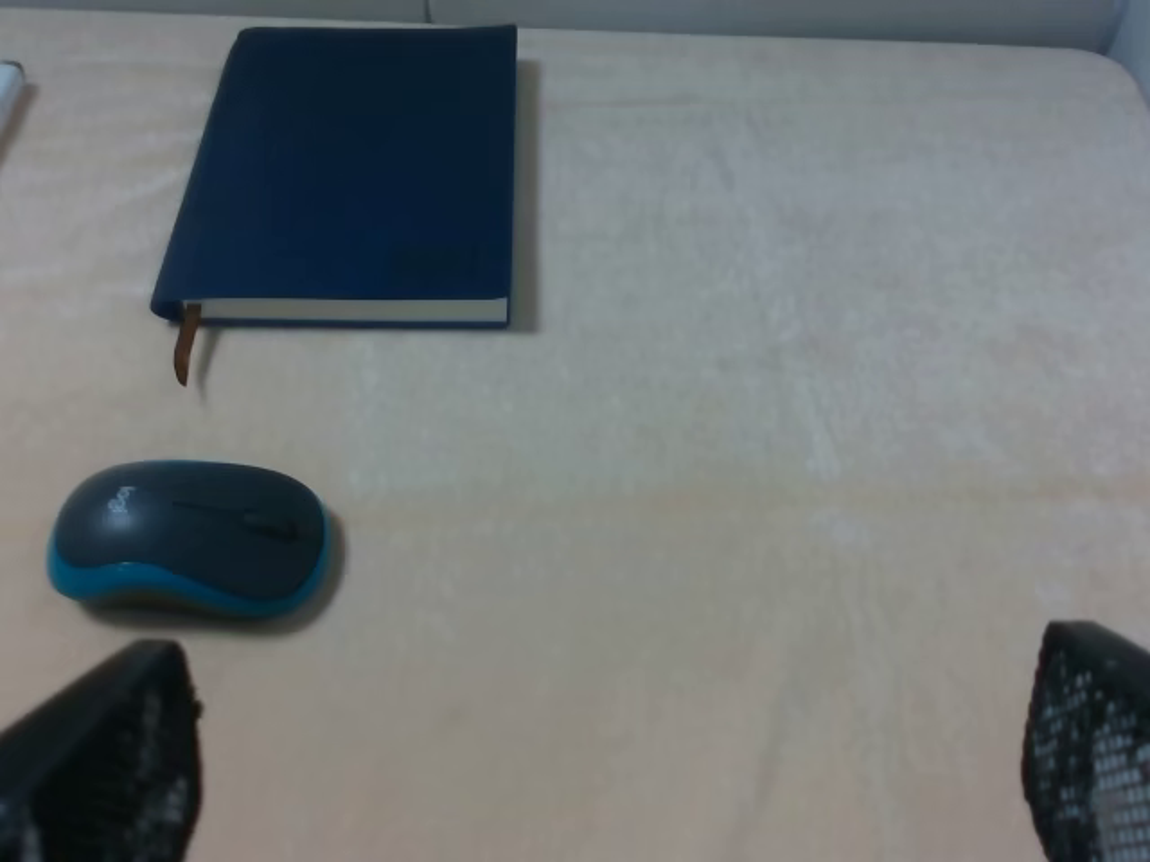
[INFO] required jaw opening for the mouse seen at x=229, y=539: 5 centimeters.
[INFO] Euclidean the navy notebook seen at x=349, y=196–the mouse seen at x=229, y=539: 20 centimeters.
